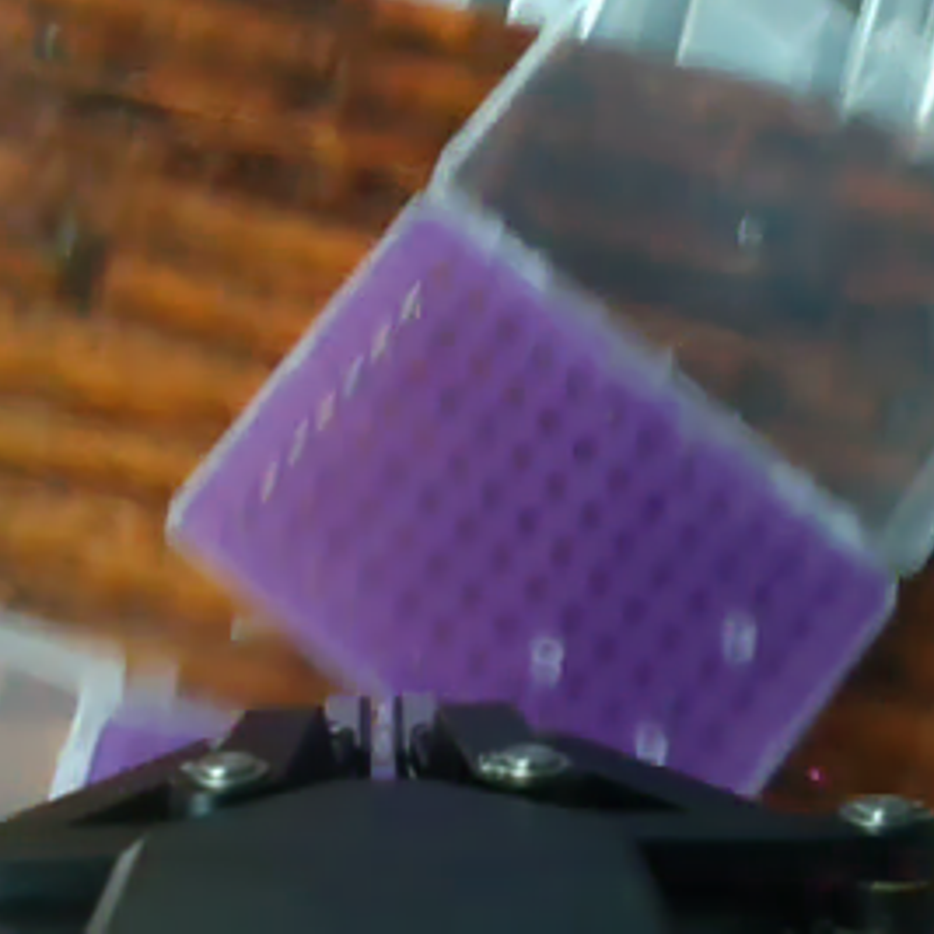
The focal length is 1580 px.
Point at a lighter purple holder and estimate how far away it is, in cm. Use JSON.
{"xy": [473, 498], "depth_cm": 31.1}
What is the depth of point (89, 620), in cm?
35.2
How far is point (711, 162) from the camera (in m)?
0.358
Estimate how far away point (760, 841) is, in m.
0.119
